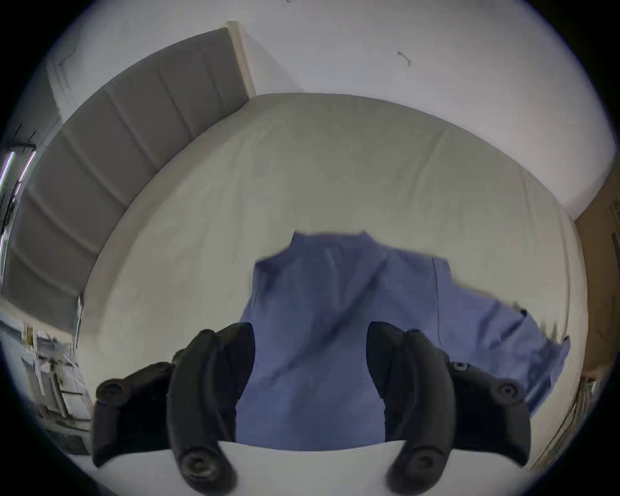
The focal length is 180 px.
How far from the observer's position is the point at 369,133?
0.318m

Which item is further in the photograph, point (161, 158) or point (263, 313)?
point (161, 158)

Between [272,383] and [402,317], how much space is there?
150 mm

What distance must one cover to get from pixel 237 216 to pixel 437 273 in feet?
0.893

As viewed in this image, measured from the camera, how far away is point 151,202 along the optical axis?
1.051ft

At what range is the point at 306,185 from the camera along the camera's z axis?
26.2cm

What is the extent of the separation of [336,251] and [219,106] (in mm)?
660

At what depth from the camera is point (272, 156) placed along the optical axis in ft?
1.016

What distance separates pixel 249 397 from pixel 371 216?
25.3 centimetres

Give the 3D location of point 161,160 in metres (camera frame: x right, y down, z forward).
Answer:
(-0.445, -0.263, 0.390)

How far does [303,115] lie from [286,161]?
208mm

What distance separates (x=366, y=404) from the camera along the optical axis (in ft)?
0.401

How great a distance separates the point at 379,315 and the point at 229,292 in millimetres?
171

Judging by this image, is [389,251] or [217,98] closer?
[389,251]

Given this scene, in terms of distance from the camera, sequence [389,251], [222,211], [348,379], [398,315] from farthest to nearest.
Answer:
[222,211], [389,251], [398,315], [348,379]

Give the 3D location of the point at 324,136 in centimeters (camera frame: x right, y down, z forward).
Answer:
(2.9, -22.5, 32.4)

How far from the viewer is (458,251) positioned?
18.7 cm

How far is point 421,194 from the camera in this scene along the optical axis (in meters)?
0.233

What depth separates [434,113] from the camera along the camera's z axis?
0.361 m

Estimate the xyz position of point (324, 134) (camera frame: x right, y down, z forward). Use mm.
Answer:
(31, -234, 329)

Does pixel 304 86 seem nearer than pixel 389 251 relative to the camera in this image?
No

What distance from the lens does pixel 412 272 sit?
7.10 inches

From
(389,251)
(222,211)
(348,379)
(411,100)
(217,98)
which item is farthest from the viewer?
(217,98)
